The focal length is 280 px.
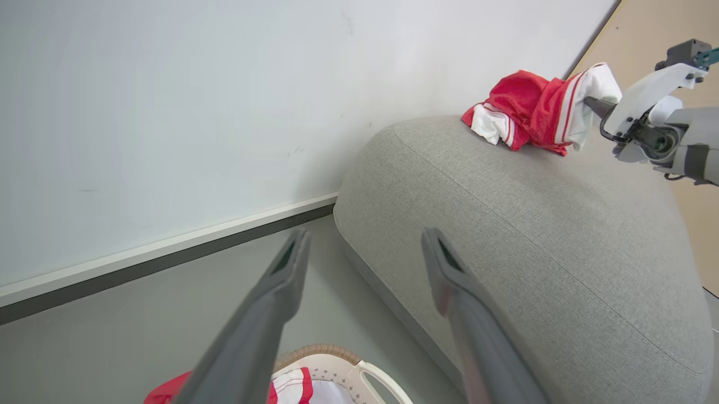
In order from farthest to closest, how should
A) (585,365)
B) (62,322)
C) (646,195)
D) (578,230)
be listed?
(646,195)
(62,322)
(578,230)
(585,365)

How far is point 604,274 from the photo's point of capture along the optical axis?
1.006 ft

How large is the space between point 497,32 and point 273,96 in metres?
0.626

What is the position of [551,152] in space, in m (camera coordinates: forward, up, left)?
(0.465, 0.108, -0.332)

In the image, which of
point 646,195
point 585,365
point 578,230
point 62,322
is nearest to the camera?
point 585,365

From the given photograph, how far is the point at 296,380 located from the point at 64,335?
355 millimetres

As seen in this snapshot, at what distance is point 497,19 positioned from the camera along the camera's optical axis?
651 millimetres

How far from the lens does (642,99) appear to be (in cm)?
30.6

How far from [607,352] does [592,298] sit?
2.27 inches

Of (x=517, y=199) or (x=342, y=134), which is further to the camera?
(x=342, y=134)

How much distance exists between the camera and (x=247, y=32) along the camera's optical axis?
338mm

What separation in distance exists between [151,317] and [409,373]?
17.65 inches

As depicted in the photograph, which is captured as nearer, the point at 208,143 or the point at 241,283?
the point at 208,143

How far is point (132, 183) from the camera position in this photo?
36.6 centimetres

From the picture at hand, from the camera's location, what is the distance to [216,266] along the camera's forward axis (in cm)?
53.1

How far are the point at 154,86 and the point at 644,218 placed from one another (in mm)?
693

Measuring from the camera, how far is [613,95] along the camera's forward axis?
1.160 ft

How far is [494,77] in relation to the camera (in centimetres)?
84.3

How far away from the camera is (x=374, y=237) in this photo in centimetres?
47.8

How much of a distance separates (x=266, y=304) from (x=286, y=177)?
505mm

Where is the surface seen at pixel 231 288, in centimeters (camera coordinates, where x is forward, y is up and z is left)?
(50.9, -13.8, 23.9)

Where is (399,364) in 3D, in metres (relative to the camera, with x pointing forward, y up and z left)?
(0.500, -0.275, -0.074)
